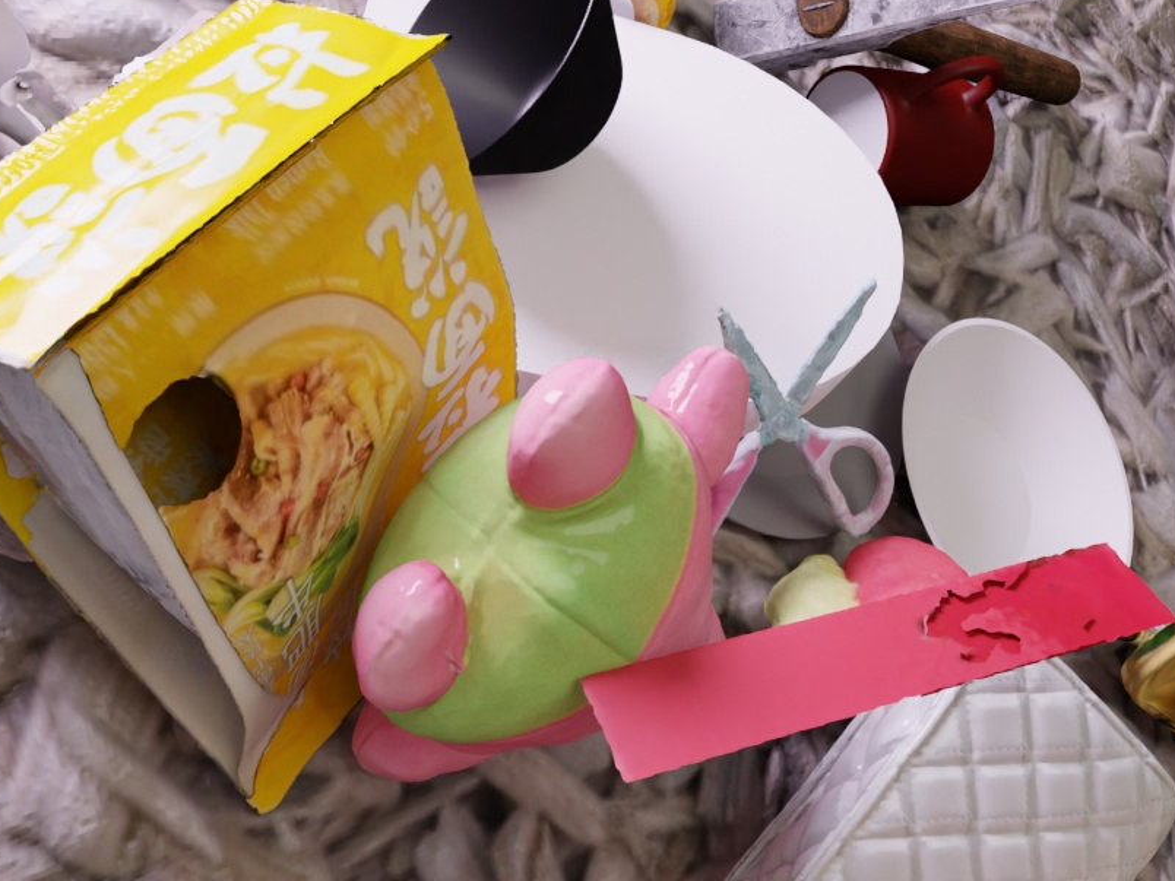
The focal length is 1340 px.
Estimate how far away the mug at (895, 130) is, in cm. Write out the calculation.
Edges: (809, 89), (998, 89)
Physical size ≈ 10.2 cm
Size in the image = 998 − 809 = 189 px
Distance from the camera = focal length × physical size / size in the image = 1340 × 10.2 / 189 = 72.3 cm
